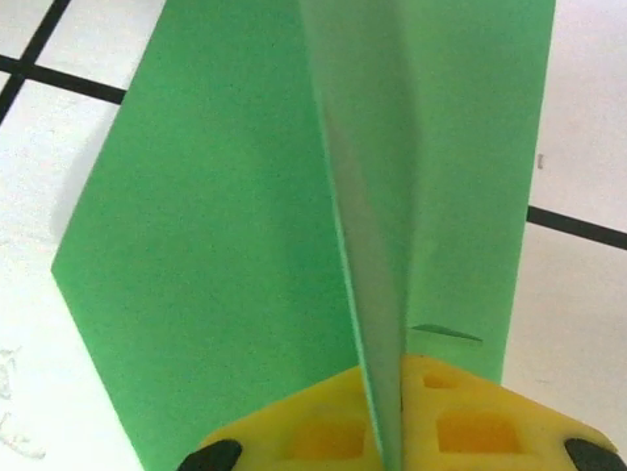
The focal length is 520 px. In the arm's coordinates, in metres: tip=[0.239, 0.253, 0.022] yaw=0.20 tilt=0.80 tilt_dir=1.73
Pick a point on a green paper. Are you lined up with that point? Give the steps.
Green paper: pixel (199, 274)
Going straight down, the gripper lands at: (395, 385)
Gap right in the picture ≈ -0.041 m
Gap up in the picture ≈ 0.023 m
Picture right, in the arm's axes = (cos(yaw), sin(yaw)) = (cos(0.20), sin(0.20)) = (0.980, 0.199)
Picture up, in the arm's axes = (-sin(yaw), cos(yaw)) = (-0.199, 0.980)
Move = gap right × picture right + gap up × picture up = -0.041 × (0.980, 0.199) + 0.023 × (-0.199, 0.980) = (-0.045, 0.014) m
Goal = tip + move = (0.239, 0.253) + (-0.045, 0.014) = (0.194, 0.267) m
Distance to move = √((-0.045)² + 0.014²) = 0.047 m
Lined up (within 0.02 m)? 0.047 ≥ 0.02, so no
